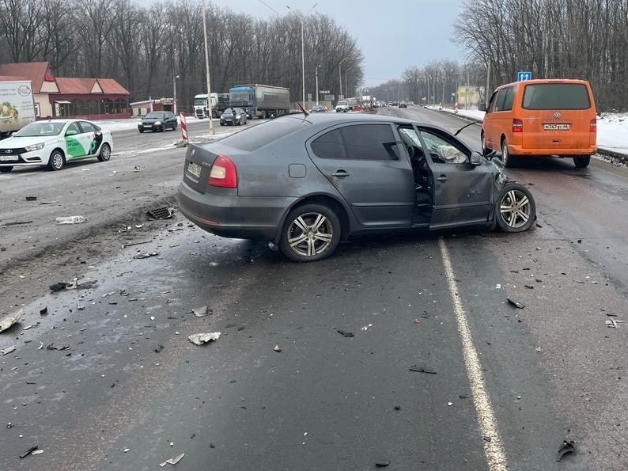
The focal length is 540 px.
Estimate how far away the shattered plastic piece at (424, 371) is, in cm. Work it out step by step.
Opposite edges: (408, 368), (437, 372)
Physical size ≈ 19.3 cm
Size in pixels = √((437 − 408)² + (372 − 368)²) = 29 px
Depth = focal length × physical size ÷ size in pixels = 540 × 19.3 ÷ 29 = 359.4 cm
